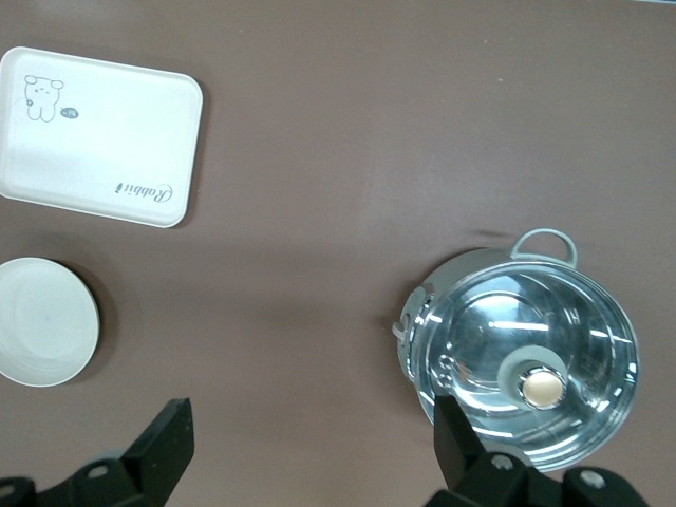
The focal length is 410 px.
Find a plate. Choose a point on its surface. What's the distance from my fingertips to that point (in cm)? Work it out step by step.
Where the fingertips would meet: pixel (313, 404), depth: about 16.4 cm
Plate: pixel (48, 306), depth: about 62.8 cm
Ahead = object depth - fingertip depth = 62.8 - 16.4 = 46.4 cm
Right of the fingertips: about -44.3 cm
Down from the fingertips: about 2.0 cm
Distance = sqrt(ahead^2 + right^2 + down^2) = sqrt(46.4^2 + (-44.3)^2 + 2.0^2) = 64.2 cm
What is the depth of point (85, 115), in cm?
59.7
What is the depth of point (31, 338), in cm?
63.6
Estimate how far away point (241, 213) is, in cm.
59.4
